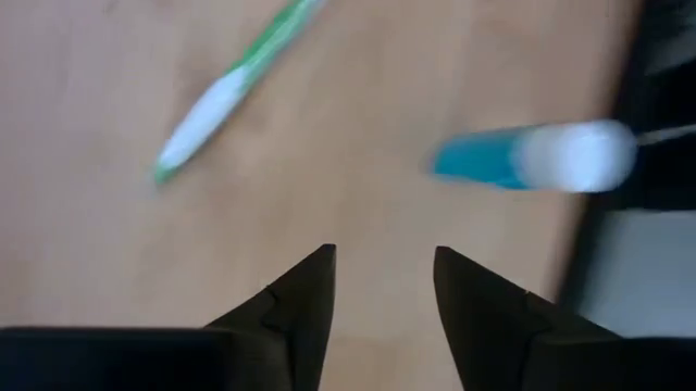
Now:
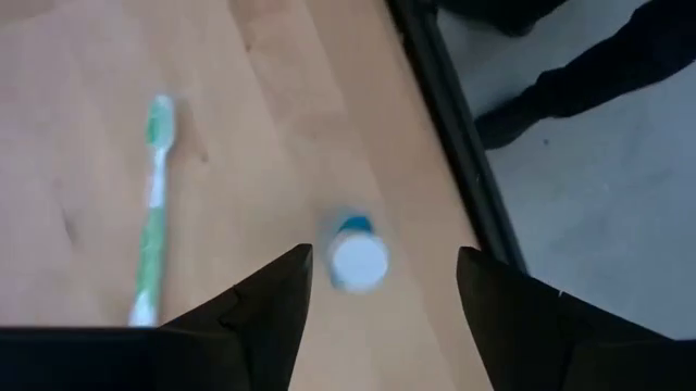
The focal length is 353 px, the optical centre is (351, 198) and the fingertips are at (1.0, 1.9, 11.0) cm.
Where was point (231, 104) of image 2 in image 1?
out of view
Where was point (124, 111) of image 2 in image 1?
out of view
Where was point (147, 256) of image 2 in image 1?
[268, 36]
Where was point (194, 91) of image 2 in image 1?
out of view
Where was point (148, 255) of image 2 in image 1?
[269, 36]
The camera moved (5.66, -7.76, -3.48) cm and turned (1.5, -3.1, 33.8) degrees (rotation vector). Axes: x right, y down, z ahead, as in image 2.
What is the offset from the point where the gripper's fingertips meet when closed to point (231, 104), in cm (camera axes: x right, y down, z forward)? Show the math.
Match in image 1: out of view, so can't triangulate
Depth ≈ 22.1 cm
Right of the camera = (x − centre x) × depth / focal length = (231 − 351) × 22.1 / 353 = -7.5 cm
Down from the camera = (y − centre y) × depth / focal length = (104 − 198) × 22.1 / 353 = -5.9 cm
From the fingertips = (right, down, depth) − fingertips = (-7.5, -5.9, 22.1) − (1.0, 1.9, 11.0) = (-8.5, -7.8, 11.1) cm
Would closing now pinch that exact spot? no
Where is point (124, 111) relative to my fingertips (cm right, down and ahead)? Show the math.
Match in image 1: out of view, so can't triangulate
Depth ≈ 21.3 cm
Right of the camera ≈ -13.8 cm
Down from the camera ≈ -5.4 cm
From the fingertips = (right, down, depth) − fingertips = (-13.8, -5.4, 21.3) − (1.0, 1.9, 11.0) = (-14.8, -7.3, 10.3) cm
Would closing now pinch that exact spot? no
